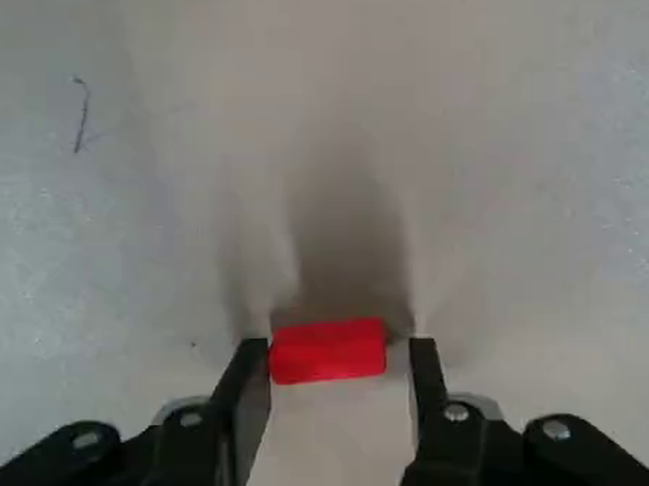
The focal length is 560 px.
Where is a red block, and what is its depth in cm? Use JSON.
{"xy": [320, 352], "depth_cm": 15.2}
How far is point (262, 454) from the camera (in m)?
0.173
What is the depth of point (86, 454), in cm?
9.8
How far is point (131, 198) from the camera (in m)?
0.155
